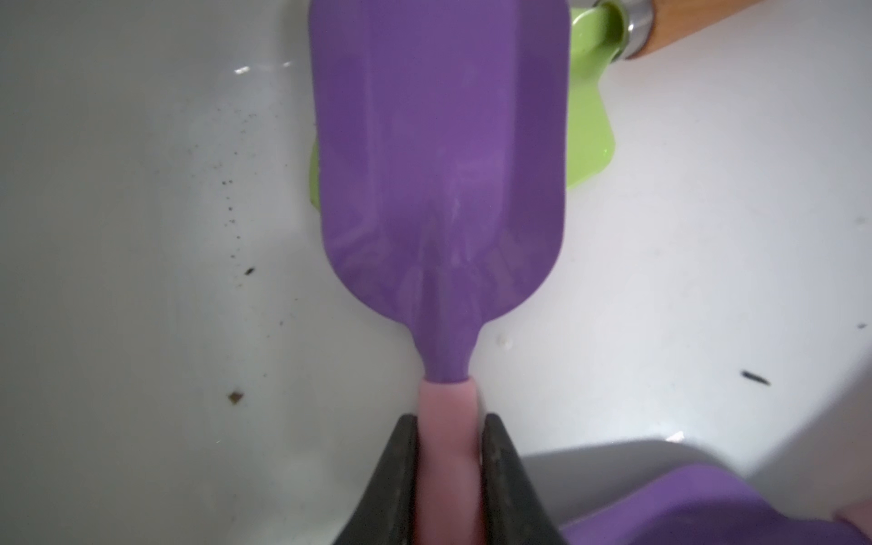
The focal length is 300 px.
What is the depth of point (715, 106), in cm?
10.4
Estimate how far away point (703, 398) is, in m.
0.097
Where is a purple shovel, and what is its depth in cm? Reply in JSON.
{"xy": [440, 78], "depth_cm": 8.6}
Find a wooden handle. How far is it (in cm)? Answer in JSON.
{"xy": [676, 19], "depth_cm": 9.1}
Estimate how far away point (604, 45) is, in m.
0.092
